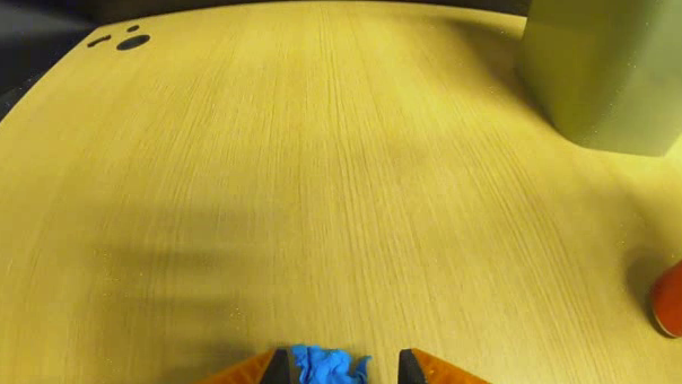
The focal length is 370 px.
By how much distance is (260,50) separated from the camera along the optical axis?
388 millimetres

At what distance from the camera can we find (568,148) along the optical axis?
286 millimetres

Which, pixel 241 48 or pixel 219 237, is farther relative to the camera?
pixel 241 48

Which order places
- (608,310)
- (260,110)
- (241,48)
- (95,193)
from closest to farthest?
(608,310) → (95,193) → (260,110) → (241,48)

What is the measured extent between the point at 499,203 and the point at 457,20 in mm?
425

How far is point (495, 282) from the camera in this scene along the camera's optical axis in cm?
19.4

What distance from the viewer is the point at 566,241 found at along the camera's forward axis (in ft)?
0.704

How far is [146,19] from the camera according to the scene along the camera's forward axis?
0.487 metres

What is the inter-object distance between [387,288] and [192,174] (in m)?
0.162

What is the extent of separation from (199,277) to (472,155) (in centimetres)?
22.1

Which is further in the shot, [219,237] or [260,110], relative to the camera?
[260,110]

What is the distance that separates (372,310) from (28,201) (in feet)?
0.933

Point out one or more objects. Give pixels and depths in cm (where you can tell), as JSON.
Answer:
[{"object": "small blue crumpled paper", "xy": [330, 378], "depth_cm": 14.7}, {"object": "wooden desktop", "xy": [291, 174], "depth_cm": 24.9}, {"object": "pale green garbage bin", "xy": [630, 40]}]

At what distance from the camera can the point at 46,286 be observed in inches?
6.74

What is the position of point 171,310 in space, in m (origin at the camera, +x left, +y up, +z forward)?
(0.093, -0.074, 0.174)

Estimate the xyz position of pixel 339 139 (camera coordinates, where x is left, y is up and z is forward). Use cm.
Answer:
(0.1, 4.6, 27.8)

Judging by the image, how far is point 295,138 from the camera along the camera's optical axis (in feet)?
0.910

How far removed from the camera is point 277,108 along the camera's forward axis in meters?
0.304
